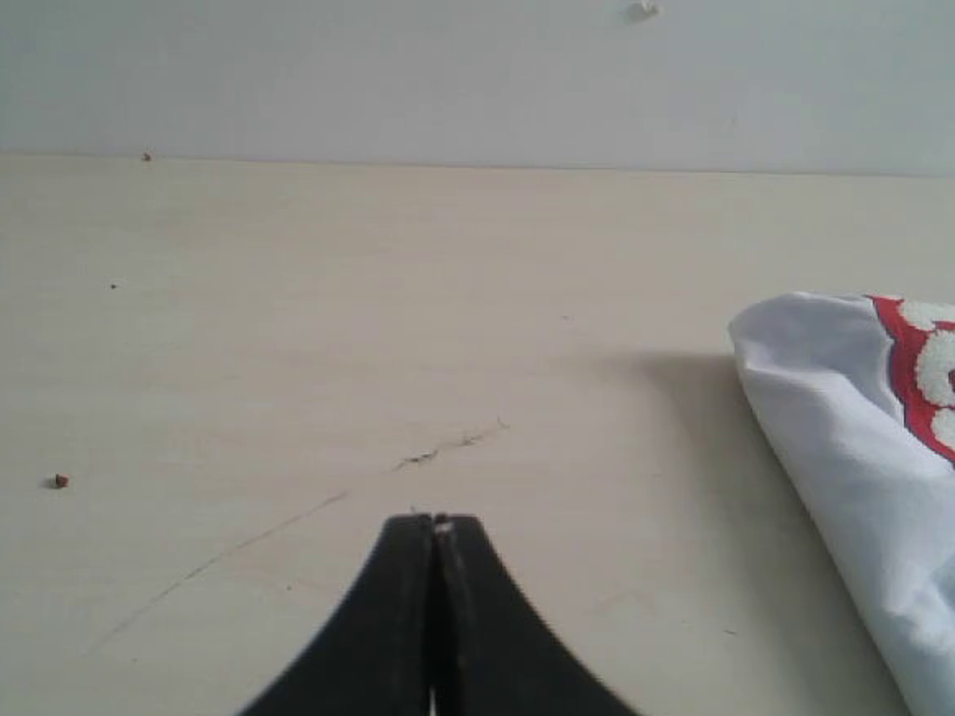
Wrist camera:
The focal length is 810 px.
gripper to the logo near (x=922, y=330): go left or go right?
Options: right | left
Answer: right
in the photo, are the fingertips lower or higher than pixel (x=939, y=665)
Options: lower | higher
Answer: higher
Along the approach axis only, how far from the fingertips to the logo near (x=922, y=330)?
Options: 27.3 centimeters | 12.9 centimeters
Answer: 27.3 centimeters
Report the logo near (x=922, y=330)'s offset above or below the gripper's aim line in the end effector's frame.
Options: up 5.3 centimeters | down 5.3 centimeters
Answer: down 5.3 centimeters
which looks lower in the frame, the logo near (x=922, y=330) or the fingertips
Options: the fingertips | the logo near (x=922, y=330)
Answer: the fingertips
